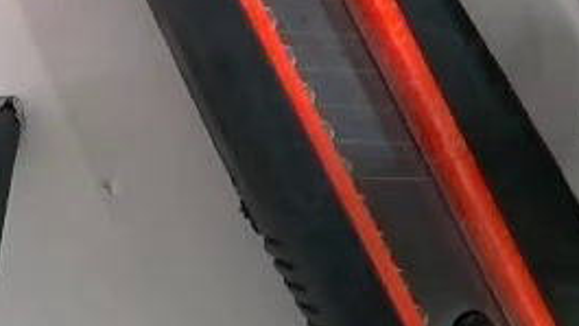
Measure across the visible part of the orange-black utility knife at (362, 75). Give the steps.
True size ≈ 3.1 cm
Opposite edges: (213, 139), (472, 29)
Apparent size = sqrt((472 - 213)^2 + (139 - 29)^2) = 281 px
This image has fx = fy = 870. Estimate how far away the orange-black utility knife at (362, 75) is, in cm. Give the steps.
Depth = focal length * true size / apparent size = 870 * 3.1 / 281 = 9.6 cm
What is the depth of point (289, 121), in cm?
8.9
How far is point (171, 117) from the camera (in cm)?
10.5
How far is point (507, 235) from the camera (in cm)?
9.3
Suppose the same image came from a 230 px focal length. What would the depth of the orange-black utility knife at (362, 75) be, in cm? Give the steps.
Depth = focal length * true size / apparent size = 230 * 3.1 / 281 = 2.5 cm
